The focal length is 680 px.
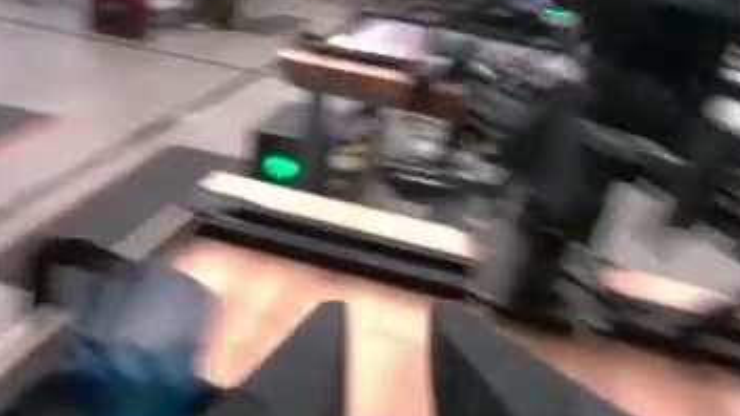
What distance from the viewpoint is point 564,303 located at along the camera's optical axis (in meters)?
0.669

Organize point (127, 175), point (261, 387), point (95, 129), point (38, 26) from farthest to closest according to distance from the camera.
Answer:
point (38, 26)
point (95, 129)
point (127, 175)
point (261, 387)

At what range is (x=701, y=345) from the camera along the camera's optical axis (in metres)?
0.664

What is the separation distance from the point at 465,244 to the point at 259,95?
3.468m

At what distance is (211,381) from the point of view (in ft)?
1.696

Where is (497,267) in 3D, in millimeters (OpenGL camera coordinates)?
(125, -60, -686)

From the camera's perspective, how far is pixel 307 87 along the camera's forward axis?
5.430ft

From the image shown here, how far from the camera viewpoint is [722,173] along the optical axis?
33.1 centimetres

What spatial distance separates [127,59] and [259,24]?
1.406m

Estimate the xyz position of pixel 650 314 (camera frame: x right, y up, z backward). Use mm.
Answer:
(276, -105, -687)

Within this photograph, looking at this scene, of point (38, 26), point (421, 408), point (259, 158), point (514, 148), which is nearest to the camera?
point (514, 148)

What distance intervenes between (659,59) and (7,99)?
3604 millimetres

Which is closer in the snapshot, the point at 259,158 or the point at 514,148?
the point at 514,148

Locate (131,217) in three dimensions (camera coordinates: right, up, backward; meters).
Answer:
(-0.876, -0.035, -2.445)

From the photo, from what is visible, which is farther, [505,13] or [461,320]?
[505,13]

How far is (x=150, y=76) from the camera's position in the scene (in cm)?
409.6

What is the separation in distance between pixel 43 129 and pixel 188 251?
9.005 ft

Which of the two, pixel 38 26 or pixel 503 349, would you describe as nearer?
pixel 503 349

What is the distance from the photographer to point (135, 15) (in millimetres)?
4725

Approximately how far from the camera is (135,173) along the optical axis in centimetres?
279.3

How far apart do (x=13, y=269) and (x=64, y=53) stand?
8.689ft

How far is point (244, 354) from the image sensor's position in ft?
1.822

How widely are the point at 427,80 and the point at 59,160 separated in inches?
72.87
